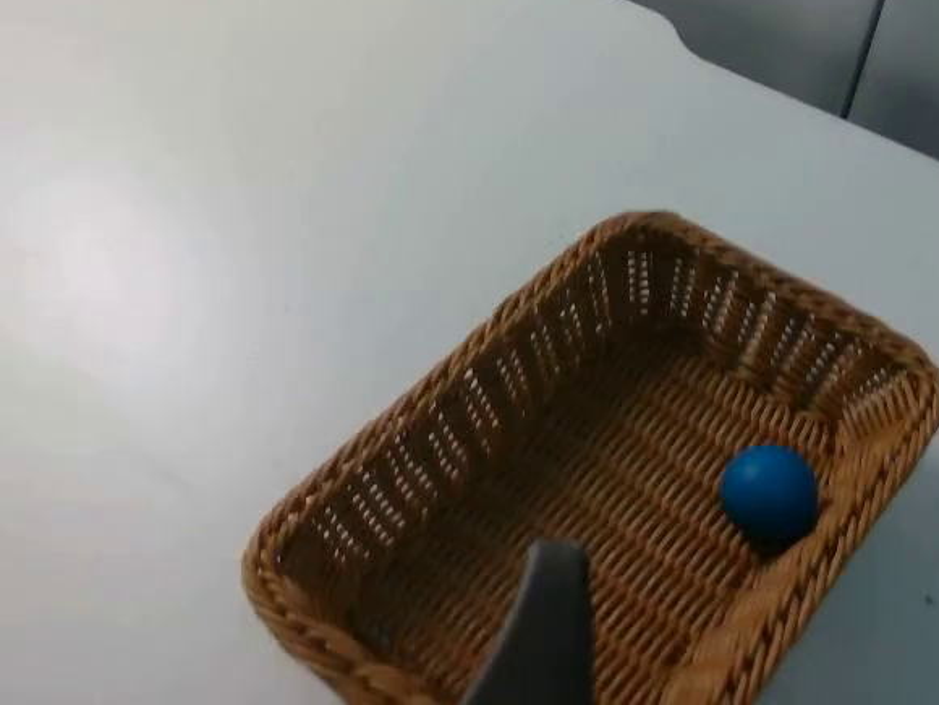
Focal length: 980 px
[request] Which way along the image's horizontal axis does the blue ball need to go to meet the basket at x=585, y=420? Reply with left or right.
[reply] Left
[request] Can you confirm whether the blue ball is narrower than 0.09 meters? True or false?
[reply] True
